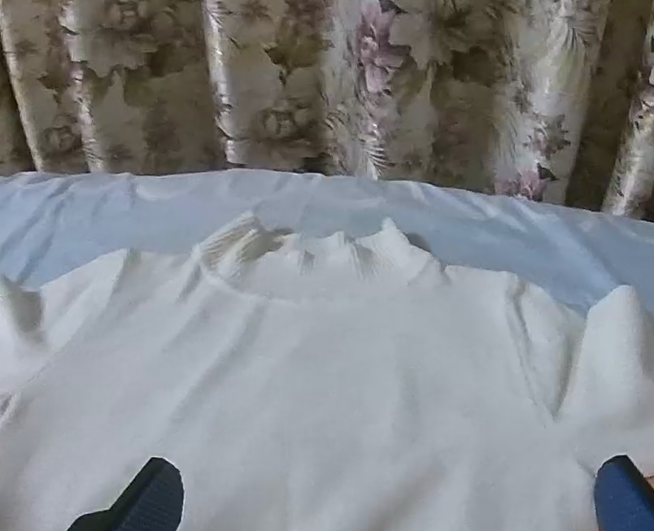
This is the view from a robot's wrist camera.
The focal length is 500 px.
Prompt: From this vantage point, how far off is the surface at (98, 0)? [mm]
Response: approx. 577 mm

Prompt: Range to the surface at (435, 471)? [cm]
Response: approx. 24.9 cm

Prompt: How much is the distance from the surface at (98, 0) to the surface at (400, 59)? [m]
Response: approx. 0.424 m

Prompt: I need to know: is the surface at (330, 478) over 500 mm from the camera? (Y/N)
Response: N

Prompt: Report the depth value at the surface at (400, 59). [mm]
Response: approx. 550 mm

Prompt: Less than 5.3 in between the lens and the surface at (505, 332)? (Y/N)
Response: N

